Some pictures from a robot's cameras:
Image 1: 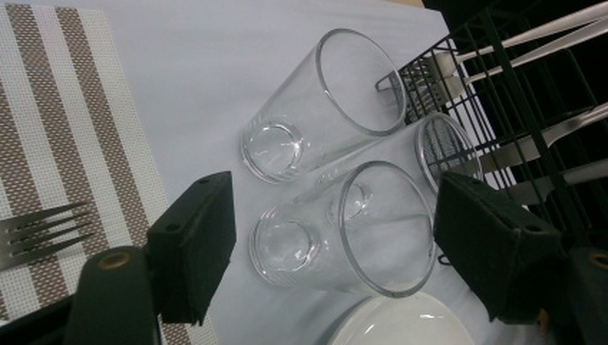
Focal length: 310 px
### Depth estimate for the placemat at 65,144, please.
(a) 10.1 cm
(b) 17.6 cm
b

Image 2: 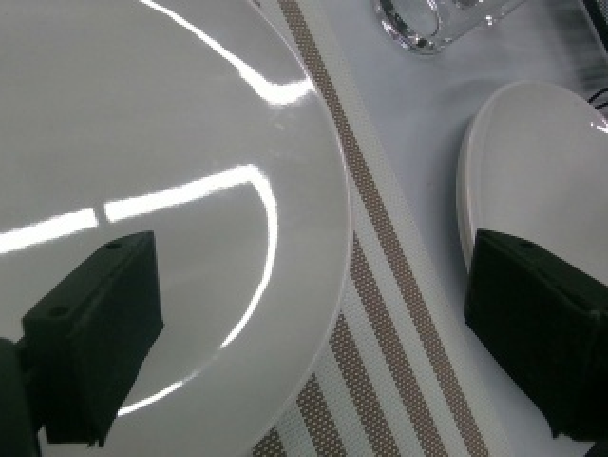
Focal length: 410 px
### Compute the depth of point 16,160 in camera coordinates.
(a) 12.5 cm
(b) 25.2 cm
a

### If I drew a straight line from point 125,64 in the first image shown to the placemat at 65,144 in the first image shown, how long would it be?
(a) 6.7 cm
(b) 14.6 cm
a

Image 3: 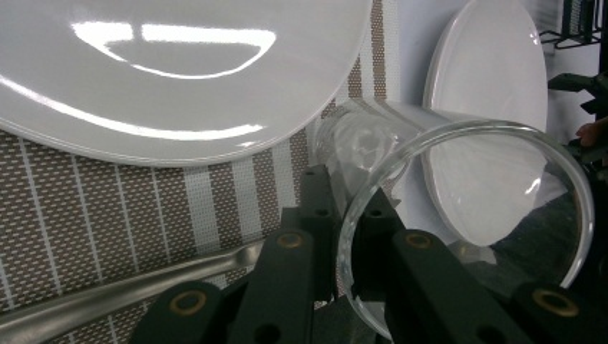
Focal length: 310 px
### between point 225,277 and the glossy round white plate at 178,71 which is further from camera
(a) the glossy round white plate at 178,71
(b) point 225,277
b

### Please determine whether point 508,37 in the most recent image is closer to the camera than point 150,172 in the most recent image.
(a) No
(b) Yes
a

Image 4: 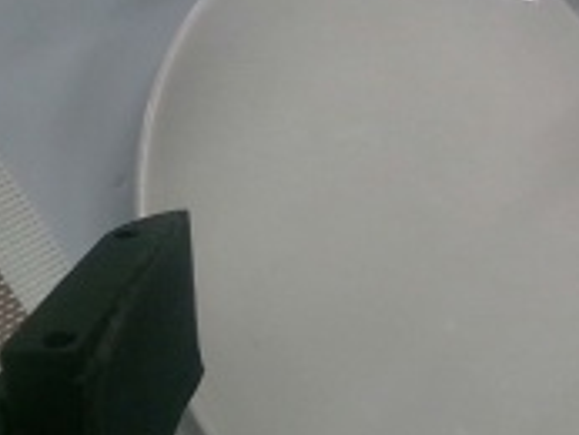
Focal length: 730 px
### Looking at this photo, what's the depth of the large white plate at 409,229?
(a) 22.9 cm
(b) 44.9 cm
a

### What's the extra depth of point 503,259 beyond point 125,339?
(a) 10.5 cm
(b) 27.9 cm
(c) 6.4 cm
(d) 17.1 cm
d

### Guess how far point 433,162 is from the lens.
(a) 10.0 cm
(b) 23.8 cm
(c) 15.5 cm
b

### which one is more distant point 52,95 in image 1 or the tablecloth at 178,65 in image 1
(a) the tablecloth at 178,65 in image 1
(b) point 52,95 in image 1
a

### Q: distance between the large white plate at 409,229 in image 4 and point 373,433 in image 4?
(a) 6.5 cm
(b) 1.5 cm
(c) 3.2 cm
a

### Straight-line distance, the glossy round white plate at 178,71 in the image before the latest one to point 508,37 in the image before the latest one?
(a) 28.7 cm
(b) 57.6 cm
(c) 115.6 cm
a

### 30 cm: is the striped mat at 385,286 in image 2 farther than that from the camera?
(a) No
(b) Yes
a

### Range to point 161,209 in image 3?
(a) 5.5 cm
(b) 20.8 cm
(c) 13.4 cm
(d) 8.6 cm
c

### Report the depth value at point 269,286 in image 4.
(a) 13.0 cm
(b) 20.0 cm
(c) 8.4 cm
b

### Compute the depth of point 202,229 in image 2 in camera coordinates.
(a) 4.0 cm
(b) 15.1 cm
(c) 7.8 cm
b

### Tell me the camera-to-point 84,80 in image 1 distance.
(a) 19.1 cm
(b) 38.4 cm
a

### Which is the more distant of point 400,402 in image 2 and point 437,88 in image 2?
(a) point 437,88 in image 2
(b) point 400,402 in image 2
a

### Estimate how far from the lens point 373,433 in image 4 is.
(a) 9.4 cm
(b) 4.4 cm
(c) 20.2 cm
c

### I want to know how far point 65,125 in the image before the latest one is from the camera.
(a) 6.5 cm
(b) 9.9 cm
b

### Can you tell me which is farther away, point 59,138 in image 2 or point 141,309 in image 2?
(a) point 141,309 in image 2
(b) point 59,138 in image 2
b

